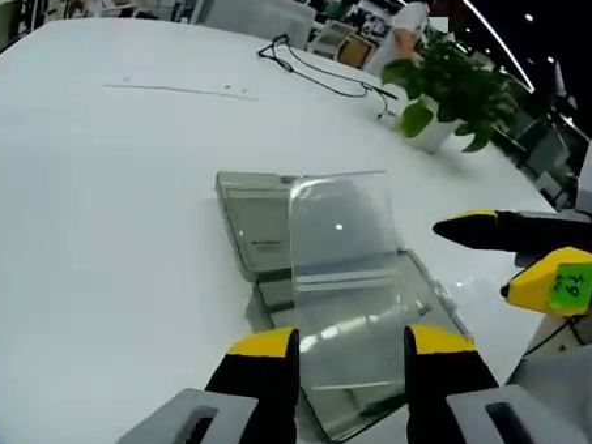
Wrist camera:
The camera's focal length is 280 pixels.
- viewer distance to the spot at (216, 280): 21.0 cm
- viewer distance to the spot at (196, 268): 21.0 cm
- viewer distance to the spot at (490, 169): 88.4 cm
